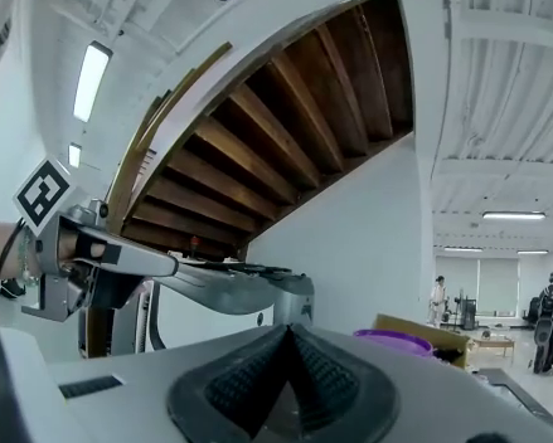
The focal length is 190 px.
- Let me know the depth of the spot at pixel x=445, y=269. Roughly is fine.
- 4.3 m from the camera.
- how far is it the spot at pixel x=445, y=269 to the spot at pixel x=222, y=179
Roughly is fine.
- ~6.4 m
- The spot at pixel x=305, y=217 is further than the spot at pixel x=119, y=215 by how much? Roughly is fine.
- By about 0.6 m.
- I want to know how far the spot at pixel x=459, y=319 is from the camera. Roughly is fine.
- 3.7 m from the camera.
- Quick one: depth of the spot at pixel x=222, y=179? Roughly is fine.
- Somewhere near 1.4 m.
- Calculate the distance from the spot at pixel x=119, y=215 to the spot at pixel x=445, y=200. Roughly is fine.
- Looks like 4.3 m.
